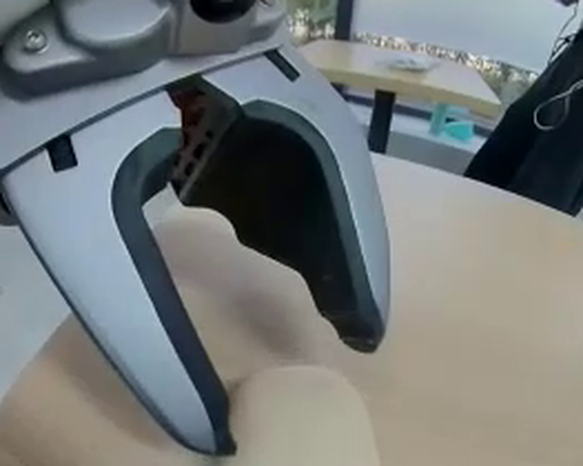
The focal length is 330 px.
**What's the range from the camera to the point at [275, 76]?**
Roughly 13.5 cm.

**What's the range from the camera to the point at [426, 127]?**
Roughly 161.1 cm.

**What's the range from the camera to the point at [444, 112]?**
Roughly 156.7 cm.

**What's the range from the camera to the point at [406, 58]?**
Roughly 99.1 cm.

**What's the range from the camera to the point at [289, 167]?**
Roughly 14.0 cm.

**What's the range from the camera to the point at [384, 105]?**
Roughly 114.0 cm.

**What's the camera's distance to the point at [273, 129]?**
Roughly 13.4 cm.

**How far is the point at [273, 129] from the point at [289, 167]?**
Roughly 1.6 cm.

